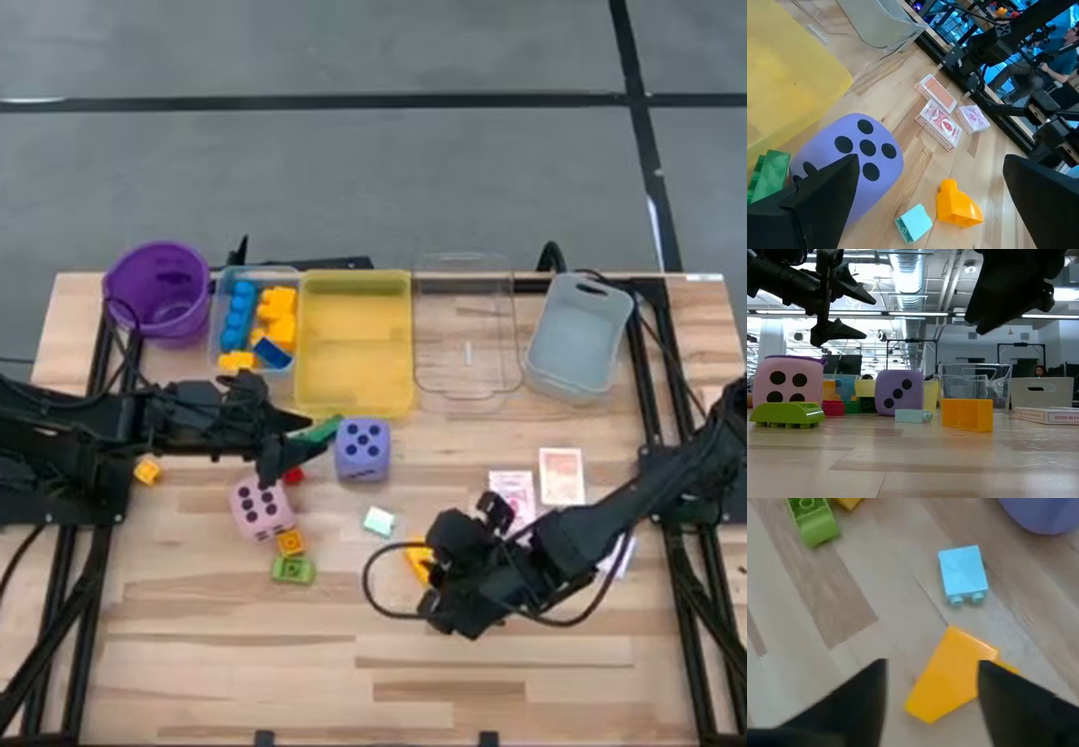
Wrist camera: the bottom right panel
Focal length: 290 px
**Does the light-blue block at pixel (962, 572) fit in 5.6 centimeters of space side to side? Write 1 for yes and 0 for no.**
1

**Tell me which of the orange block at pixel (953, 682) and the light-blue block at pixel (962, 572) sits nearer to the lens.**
the orange block

